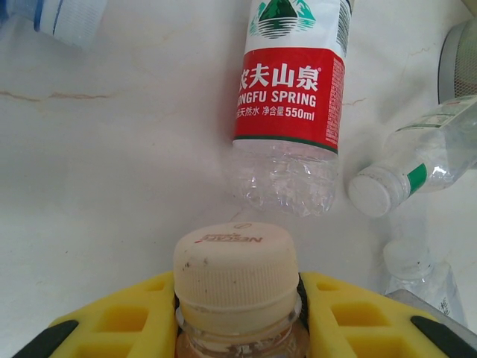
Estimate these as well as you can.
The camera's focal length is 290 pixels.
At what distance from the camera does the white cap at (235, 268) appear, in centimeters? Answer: The estimated depth of the white cap at (235, 268) from the camera is 6.7 centimeters.
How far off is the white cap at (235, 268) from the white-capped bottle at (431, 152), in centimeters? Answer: The distance from the white-capped bottle at (431, 152) to the white cap at (235, 268) is 25.1 centimeters.
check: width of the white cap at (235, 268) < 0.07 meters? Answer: yes
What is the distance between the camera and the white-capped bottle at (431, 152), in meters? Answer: In camera coordinates, the white-capped bottle at (431, 152) has a depth of 0.250 meters.
